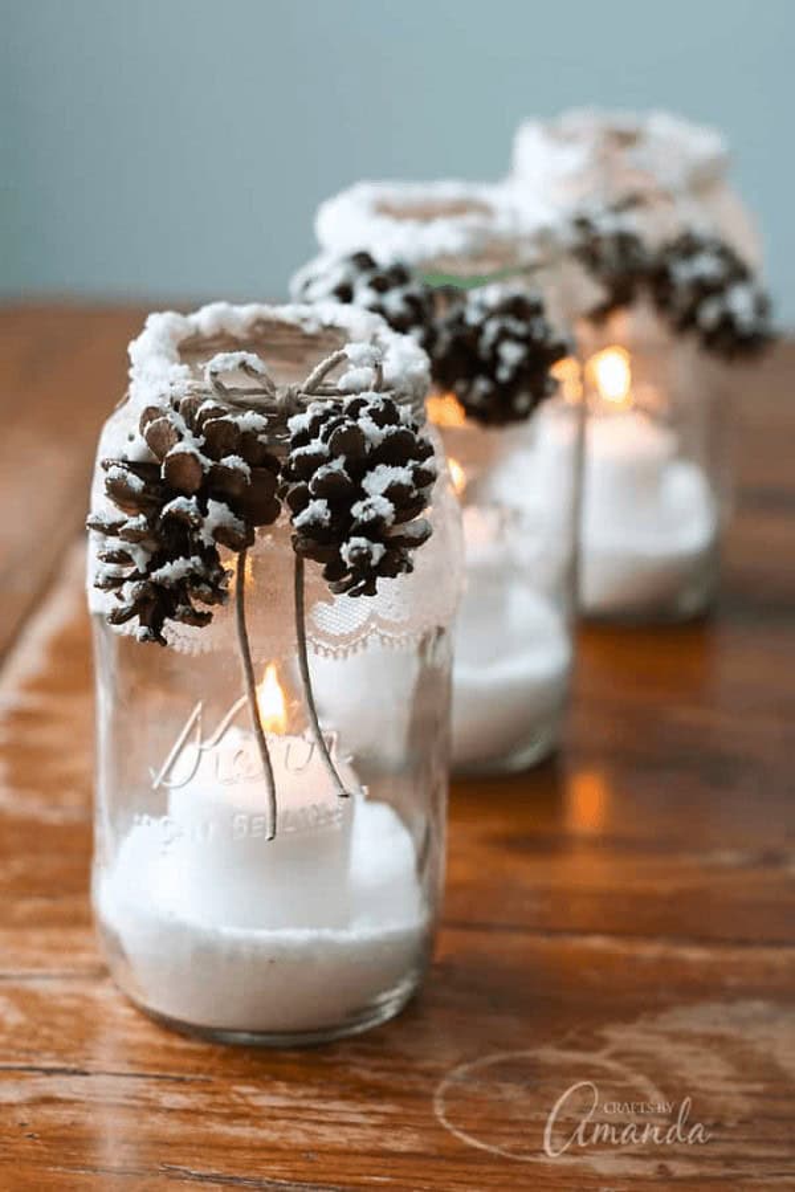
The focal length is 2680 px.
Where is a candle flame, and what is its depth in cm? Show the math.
Position in the image: (272, 702)
Edge pixels: (268, 664), (276, 733)
Apparent size = sqrt((276 - 268)^2 + (733 - 664)^2) = 69 px
Physical size: about 1.8 cm
Depth = focal length * physical size / apparent size = 2680 * 1.8 / 69 = 69.9 cm
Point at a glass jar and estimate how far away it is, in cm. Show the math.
Position in the image: (329, 771)
Edge pixels: (265, 1041), (286, 310)
Apparent size = sqrt((286 - 265)^2 + (1041 - 310)^2) = 731 px
Physical size: about 19.0 cm
Depth = focal length * physical size / apparent size = 2680 * 19.0 / 731 = 69.7 cm
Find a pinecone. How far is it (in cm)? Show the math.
Position in the image: (183, 513)
Edge pixels: (138, 637), (231, 407)
Apparent size = sqrt((231 - 138)^2 + (637 - 407)^2) = 248 px
Physical size: about 5.9 cm
Depth = focal length * physical size / apparent size = 2680 * 5.9 / 248 = 63.8 cm
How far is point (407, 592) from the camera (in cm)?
68.5
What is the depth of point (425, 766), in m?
0.736
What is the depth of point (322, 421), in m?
0.636
